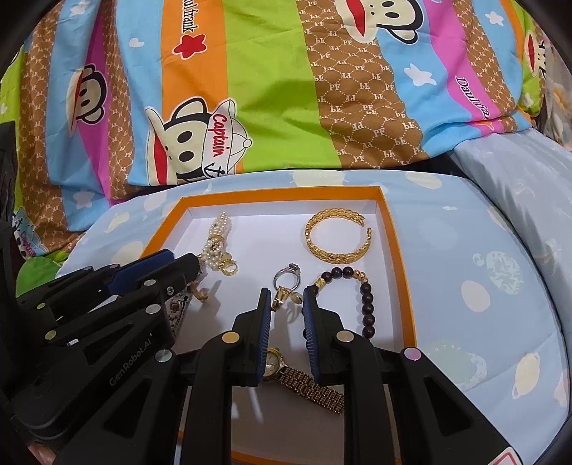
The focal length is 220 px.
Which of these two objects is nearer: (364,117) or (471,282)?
(471,282)

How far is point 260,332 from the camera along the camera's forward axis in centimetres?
8.4

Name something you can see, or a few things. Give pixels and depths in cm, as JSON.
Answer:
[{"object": "orange-rimmed white box", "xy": [400, 272], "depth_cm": 12.5}, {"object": "gold earring", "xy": [282, 297], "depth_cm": 13.0}]

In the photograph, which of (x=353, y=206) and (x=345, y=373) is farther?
(x=353, y=206)

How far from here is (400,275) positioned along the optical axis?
0.126 metres

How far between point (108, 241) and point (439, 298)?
0.387 meters

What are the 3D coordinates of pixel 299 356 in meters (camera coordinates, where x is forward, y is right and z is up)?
(0.123, 0.008, -0.071)

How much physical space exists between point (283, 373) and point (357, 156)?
0.312 m

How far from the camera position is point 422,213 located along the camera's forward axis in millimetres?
193

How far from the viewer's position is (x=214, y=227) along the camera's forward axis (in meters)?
0.214

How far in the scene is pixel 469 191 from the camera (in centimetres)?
20.9

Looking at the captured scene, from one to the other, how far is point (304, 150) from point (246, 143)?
0.326ft

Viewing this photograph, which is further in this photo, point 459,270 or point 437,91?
point 437,91

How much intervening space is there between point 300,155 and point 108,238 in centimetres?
32.2

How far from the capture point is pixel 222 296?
0.164 meters

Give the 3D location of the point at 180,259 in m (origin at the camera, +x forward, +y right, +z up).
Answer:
(0.127, -0.067, -0.011)

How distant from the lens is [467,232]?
6.52 inches

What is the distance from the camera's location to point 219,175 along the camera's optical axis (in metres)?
0.338
